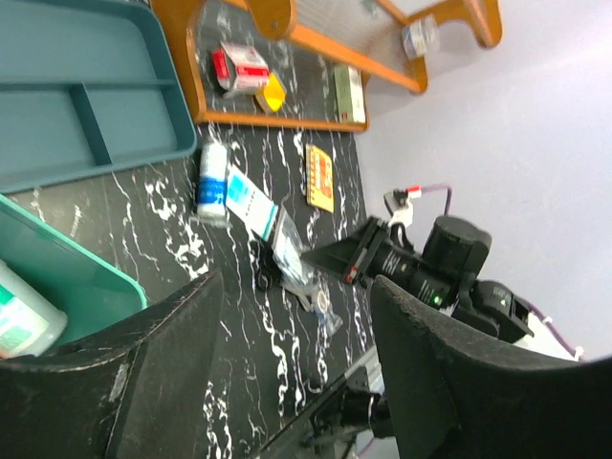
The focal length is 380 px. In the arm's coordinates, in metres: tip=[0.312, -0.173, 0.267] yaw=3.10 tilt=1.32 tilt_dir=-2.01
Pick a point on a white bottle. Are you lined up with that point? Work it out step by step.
White bottle: pixel (32, 324)
Going straight down, the gripper lands at: (48, 294)
Gap right in the image ≈ -0.007 m
Gap up in the image ≈ -0.020 m
Image right, in the arm's axes = (cos(yaw), sin(yaw)) = (cos(3.10), sin(3.10)) = (-0.999, 0.042)
Image up, in the arm's axes = (-sin(yaw), cos(yaw)) = (-0.042, -0.999)
Move = gap right × image right + gap up × image up = -0.007 × (-0.999, 0.042) + (-0.020) × (-0.042, -0.999) = (0.008, 0.020) m
Goal = tip + move = (0.312, -0.173) + (0.008, 0.020) = (0.320, -0.153) m
Distance to move = √(0.008² + 0.020²) = 0.022 m
Lined up (within 0.02 m)? 0.022 ≥ 0.02, so no
